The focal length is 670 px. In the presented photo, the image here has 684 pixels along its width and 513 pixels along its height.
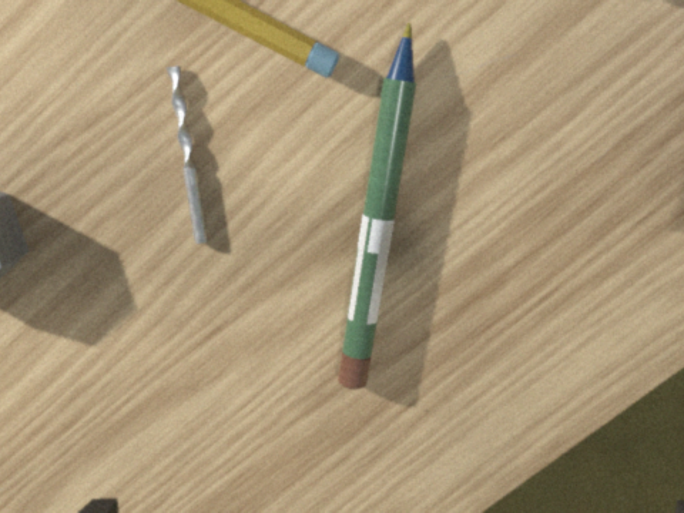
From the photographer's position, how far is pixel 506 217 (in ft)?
0.82

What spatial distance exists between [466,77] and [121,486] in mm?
216

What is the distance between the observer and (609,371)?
26.5cm

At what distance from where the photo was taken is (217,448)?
0.28 meters

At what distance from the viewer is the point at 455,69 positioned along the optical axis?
0.23 metres

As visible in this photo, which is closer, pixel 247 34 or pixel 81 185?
pixel 247 34

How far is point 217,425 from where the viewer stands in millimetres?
277

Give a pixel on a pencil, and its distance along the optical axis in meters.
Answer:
[270,33], 0.225 meters

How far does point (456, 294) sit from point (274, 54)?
0.11 meters

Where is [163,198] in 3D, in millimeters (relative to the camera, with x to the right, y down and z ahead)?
(-66, -21, 251)

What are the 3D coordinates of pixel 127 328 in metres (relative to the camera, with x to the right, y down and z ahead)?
(-0.083, 0.028, 0.266)

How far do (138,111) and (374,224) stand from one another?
93mm

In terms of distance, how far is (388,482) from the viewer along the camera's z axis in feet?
0.93

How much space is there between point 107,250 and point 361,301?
98mm

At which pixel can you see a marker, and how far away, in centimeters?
(378, 215), 23.9 centimeters

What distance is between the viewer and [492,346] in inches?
10.39

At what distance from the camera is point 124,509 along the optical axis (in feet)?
0.95

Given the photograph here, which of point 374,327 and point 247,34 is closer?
point 247,34
